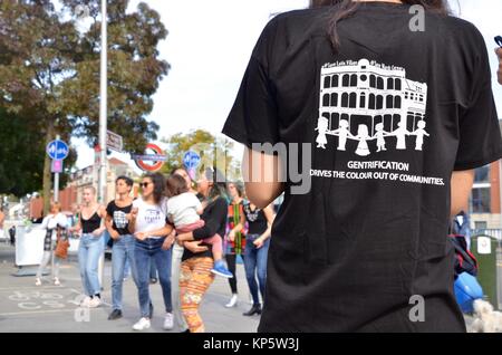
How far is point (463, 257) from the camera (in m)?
4.176
